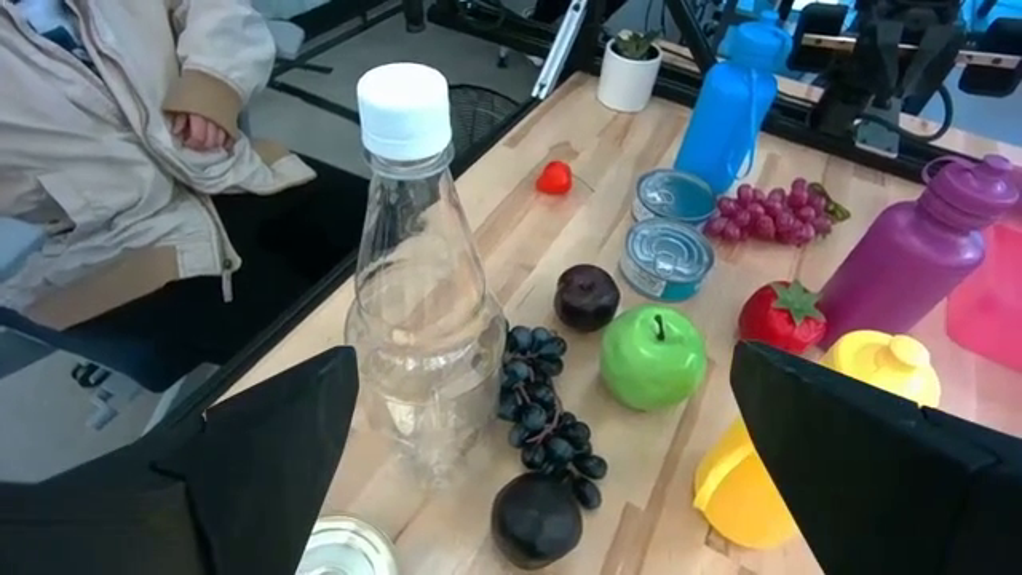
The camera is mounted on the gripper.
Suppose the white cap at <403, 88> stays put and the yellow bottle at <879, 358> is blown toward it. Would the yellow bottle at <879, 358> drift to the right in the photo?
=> no
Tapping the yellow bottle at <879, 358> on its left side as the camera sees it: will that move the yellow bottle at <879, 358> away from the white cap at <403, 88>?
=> yes
